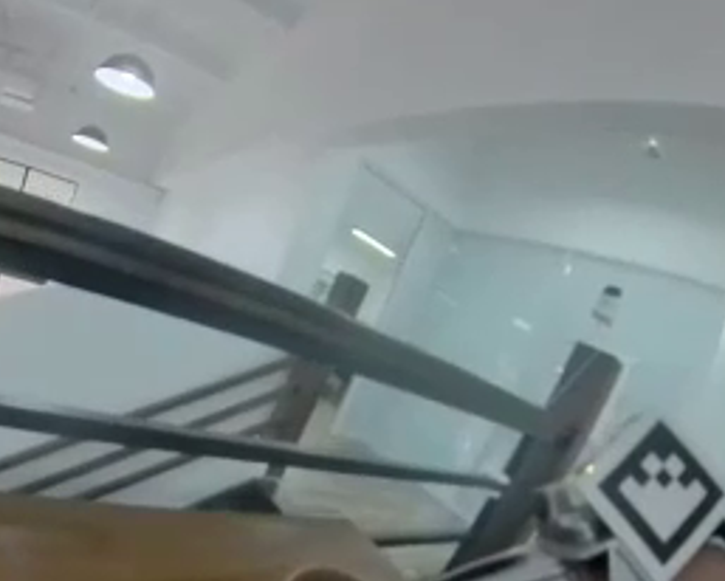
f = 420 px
- the surface at column 207, row 418 z distance from camera: 6.5 ft.
- the surface at column 475, row 176/the surface at column 66, row 243 closer to camera: The surface at column 66, row 243.
- measured depth of the surface at column 190, row 500: 6.2 ft.
